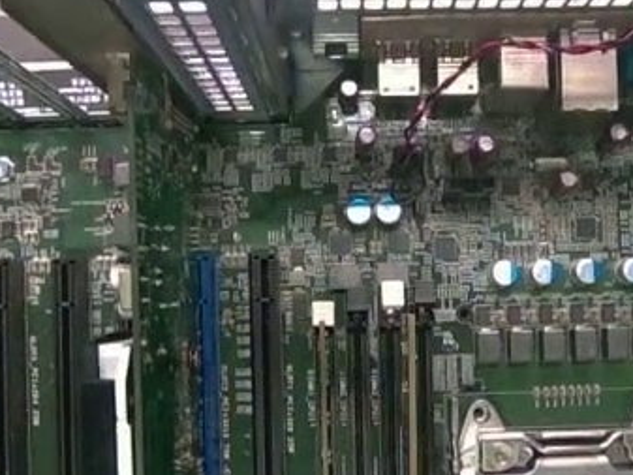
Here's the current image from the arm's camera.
[request] Is the spot seen at (x=558, y=201) less than 51 cm from the camera? Answer yes or no.
[reply] Yes.
[request] Looking at this photo, what's the depth of the spot at (x=21, y=260)?
[reply] 24 cm.
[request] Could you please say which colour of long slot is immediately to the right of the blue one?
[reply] A black slot.
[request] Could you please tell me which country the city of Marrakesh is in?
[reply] Morocco.
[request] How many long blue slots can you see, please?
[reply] There is one long blue slot.
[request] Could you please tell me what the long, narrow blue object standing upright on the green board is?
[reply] It is a blue expansion slot on a circuit board.
